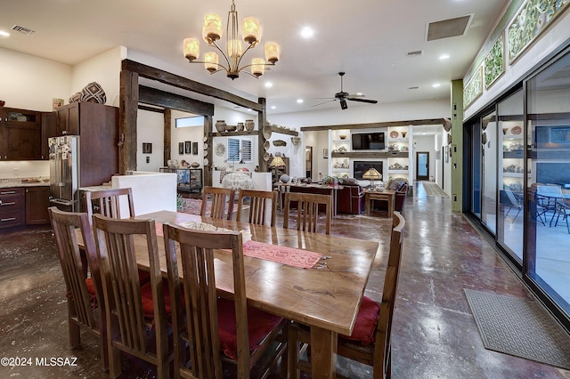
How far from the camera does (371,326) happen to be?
136 centimetres

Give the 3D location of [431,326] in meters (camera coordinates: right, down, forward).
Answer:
(1.14, 1.06, 2.14)

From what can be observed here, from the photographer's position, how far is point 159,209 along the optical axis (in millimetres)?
4340

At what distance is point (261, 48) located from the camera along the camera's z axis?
16.1 ft

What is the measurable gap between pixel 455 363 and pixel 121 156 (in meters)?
5.10

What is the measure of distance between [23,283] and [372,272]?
3703 mm

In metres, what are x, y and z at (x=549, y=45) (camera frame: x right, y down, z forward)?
(2.30, -1.25, 2.39)

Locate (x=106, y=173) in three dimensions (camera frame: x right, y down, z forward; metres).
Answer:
(-3.04, -0.28, 4.69)

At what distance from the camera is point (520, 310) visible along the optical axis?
2.37 meters

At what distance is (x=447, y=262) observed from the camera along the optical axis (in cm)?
344

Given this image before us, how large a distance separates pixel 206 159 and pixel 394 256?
8.87 meters

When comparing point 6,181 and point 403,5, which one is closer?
point 403,5

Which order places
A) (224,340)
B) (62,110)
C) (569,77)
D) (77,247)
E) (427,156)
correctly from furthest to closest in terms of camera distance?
(427,156), (62,110), (569,77), (77,247), (224,340)

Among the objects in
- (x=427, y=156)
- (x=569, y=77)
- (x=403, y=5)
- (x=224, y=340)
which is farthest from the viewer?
(x=427, y=156)

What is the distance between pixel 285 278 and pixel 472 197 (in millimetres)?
6496

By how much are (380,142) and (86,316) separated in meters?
10.1

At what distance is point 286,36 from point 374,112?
20.9 ft

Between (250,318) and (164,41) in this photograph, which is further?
(164,41)

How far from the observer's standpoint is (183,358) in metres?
1.44

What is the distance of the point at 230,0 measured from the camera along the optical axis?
3.39 m

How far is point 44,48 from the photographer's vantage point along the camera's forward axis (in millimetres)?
4809

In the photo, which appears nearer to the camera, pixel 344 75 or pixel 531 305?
pixel 531 305

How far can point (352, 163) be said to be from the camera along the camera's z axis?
10.8 meters
